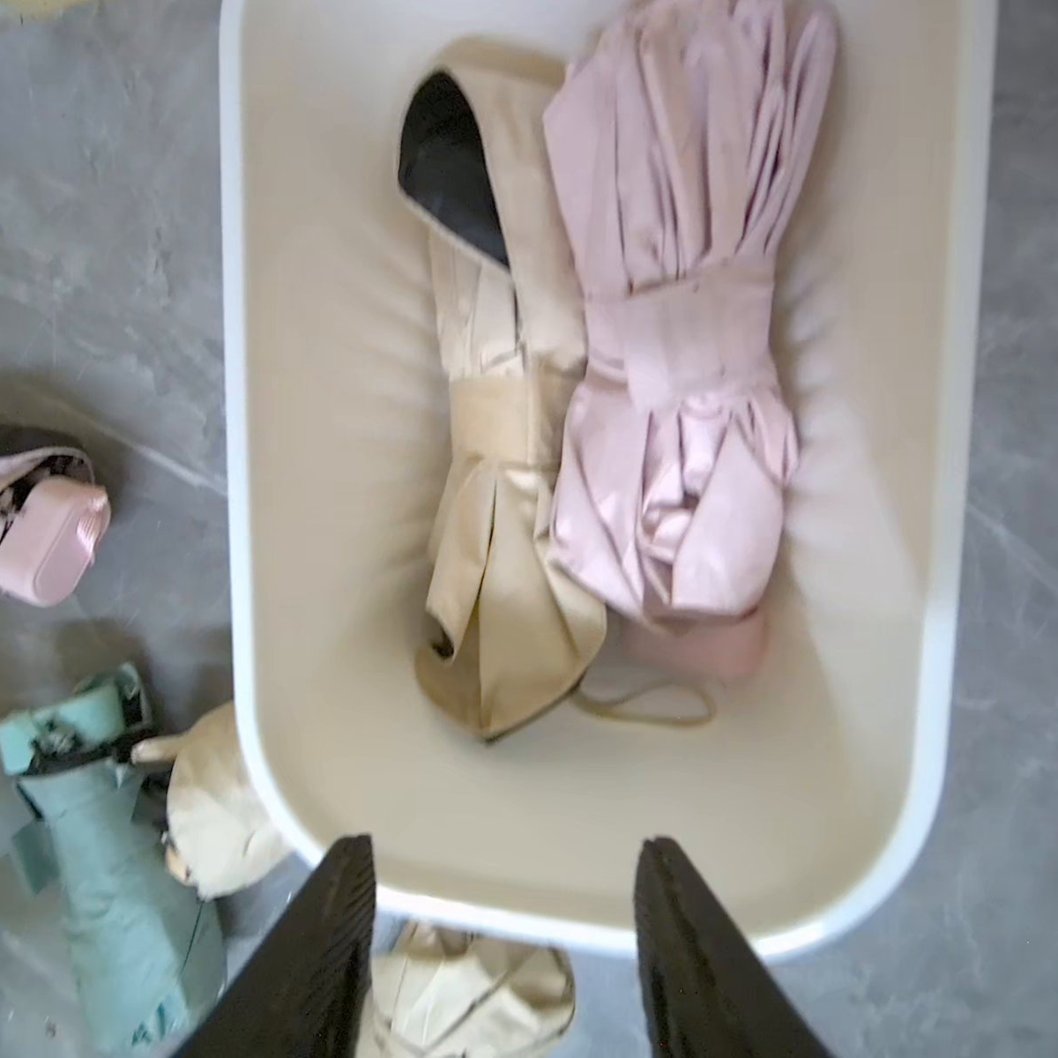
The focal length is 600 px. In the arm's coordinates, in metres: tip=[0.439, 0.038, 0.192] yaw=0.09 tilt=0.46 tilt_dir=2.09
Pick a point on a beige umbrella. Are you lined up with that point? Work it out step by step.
Beige umbrella: at (518, 622)
Spot straight below the gripper: (561, 682)
Offset right in the image ≈ -0.014 m
Offset up in the image ≈ 0.017 m
Image right, in the arm's axes = (cos(yaw), sin(yaw)) = (cos(0.09), sin(0.09)) = (0.996, 0.090)
Image up, in the arm's axes = (-sin(yaw), cos(yaw)) = (-0.090, 0.996)
Move = offset right × image right + offset up × image up = -0.014 × (0.996, 0.090) + 0.017 × (-0.090, 0.996) = (-0.015, 0.016) m
Goal = tip + move = (0.439, 0.038) + (-0.015, 0.016) = (0.424, 0.054) m
Length of the move = √((-0.015)² + 0.016²) = 0.022 m
Lined up (within 0.02 m)? 0.022 ≥ 0.02, so no
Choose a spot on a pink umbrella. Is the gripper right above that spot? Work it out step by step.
Pink umbrella: at (683, 119)
Spot straight below the gripper: (561, 682)
Offset right in the image ≈ 0.034 m
Offset up in the image ≈ 0.151 m
Image right, in the arm's axes = (cos(yaw), sin(yaw)) = (cos(0.09), sin(0.09)) = (0.996, 0.090)
Image up, in the arm's axes = (-sin(yaw), cos(yaw)) = (-0.090, 0.996)
Move = offset right × image right + offset up × image up = 0.034 × (0.996, 0.090) + 0.151 × (-0.090, 0.996) = (0.020, 0.153) m
Goal = tip + move = (0.439, 0.038) + (0.020, 0.153) = (0.459, 0.191) m
Length of the move = √(0.020² + 0.153²) = 0.154 m
Lined up (within 0.02 m)? 0.154 ≥ 0.02, so no
